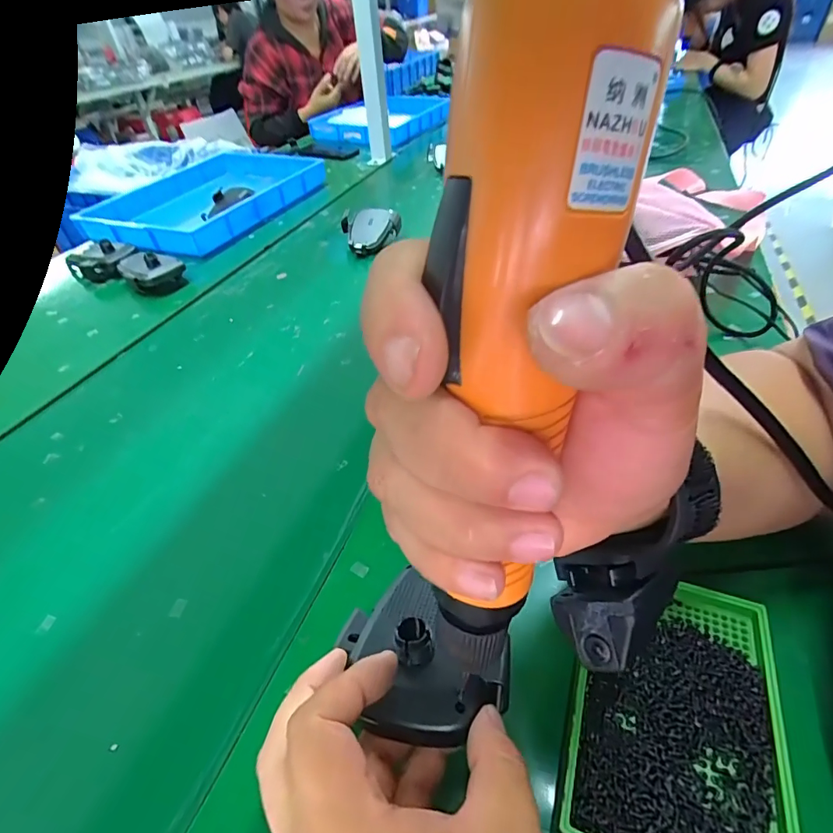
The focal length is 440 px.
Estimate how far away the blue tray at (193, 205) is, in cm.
83.8
